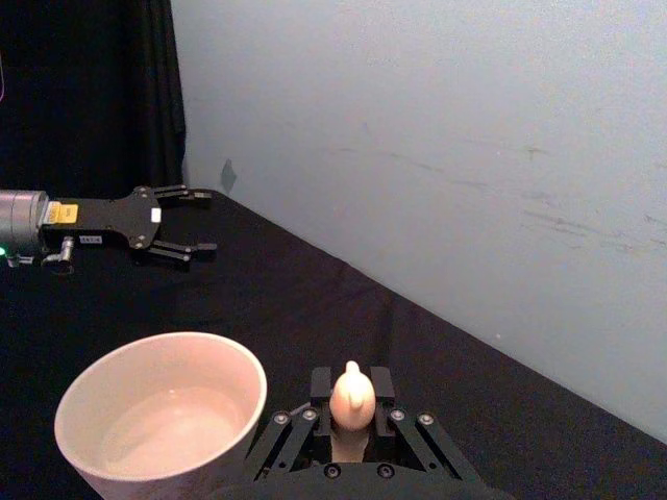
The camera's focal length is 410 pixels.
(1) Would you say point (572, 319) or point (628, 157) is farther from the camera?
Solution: point (572, 319)
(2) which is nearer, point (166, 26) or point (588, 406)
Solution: point (588, 406)
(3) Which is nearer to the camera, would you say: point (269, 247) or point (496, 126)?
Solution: point (496, 126)
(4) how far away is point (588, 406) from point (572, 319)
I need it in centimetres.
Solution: 8.2 cm
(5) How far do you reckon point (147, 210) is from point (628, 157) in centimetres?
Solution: 42.7 cm
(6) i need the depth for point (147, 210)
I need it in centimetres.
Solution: 39.4 cm
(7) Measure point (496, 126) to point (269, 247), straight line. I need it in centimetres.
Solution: 38.2 cm
